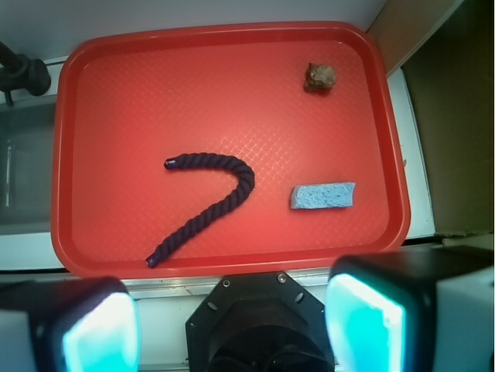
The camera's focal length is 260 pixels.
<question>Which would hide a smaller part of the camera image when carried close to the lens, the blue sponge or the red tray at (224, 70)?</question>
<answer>the blue sponge</answer>
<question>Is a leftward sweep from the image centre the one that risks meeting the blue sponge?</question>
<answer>no</answer>
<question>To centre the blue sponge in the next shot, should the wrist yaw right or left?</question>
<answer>right</answer>
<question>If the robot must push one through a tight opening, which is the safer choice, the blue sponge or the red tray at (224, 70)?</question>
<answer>the blue sponge</answer>
